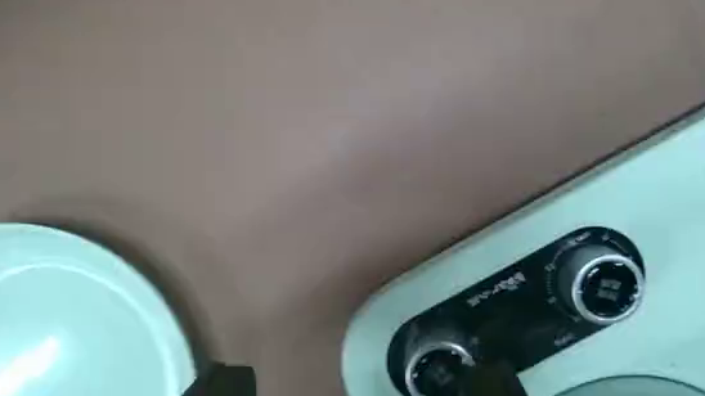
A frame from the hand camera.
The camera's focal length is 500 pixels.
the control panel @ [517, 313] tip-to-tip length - 12.7cm
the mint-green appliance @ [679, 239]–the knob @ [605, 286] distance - 4.7cm
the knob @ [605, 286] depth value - 20.9cm
